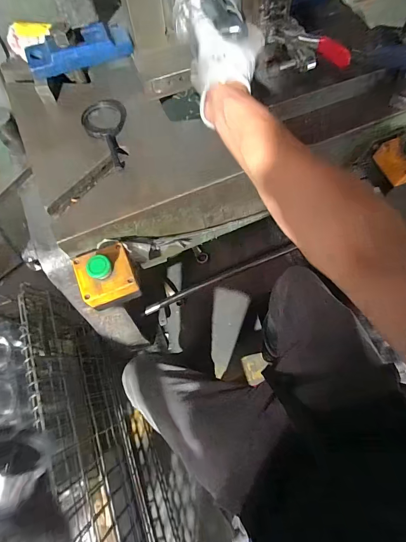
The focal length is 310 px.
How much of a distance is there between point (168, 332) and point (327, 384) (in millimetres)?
695

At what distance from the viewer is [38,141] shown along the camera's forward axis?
0.489m

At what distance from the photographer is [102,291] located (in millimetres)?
445

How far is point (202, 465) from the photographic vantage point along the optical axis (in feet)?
1.703

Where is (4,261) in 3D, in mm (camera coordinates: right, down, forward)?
(-792, -35, 1240)

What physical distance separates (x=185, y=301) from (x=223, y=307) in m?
0.148

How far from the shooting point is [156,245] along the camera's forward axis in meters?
0.531

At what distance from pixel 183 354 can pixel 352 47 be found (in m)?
0.959

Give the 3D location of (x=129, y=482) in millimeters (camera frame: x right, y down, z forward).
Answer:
(-201, 583, 842)

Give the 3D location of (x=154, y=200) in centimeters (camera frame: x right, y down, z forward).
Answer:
(-7.1, -10.2, 45.0)

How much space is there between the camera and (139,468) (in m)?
0.987

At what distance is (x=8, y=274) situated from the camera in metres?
1.232

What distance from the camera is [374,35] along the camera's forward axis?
1.479 ft

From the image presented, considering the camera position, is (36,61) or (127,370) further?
(127,370)

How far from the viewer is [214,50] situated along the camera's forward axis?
34.8cm

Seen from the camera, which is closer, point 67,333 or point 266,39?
point 266,39

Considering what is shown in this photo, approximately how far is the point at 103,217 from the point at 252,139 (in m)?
0.235

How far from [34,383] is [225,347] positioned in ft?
2.137

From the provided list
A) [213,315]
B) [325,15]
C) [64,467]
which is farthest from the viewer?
[213,315]

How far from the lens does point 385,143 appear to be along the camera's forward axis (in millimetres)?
528

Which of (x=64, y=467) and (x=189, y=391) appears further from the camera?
(x=64, y=467)

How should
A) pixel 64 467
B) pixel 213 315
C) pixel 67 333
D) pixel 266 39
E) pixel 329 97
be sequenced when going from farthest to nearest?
pixel 213 315 → pixel 67 333 → pixel 64 467 → pixel 329 97 → pixel 266 39

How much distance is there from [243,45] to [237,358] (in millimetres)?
947
